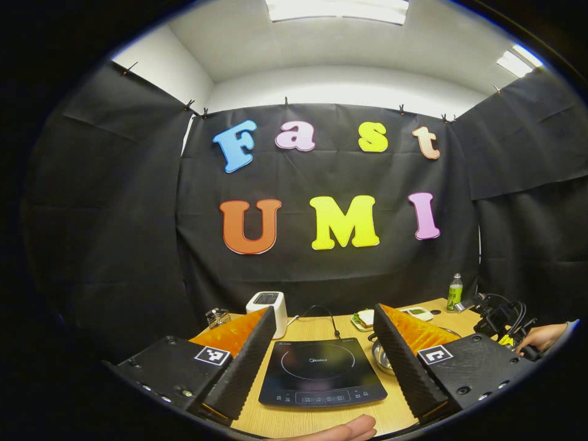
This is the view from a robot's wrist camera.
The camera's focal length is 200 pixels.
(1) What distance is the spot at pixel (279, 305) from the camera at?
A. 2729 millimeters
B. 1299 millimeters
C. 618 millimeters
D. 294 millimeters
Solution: C
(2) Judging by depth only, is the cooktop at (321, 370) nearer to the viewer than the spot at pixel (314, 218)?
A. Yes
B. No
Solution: A
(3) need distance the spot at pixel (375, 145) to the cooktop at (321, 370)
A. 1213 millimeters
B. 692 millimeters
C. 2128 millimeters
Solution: A
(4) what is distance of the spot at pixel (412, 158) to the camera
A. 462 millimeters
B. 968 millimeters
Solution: B
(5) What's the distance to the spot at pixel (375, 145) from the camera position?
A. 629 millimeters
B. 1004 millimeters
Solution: B
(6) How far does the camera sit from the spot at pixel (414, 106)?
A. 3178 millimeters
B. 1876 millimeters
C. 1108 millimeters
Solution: C
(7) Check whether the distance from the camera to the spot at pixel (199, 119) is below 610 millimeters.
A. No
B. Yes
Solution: A
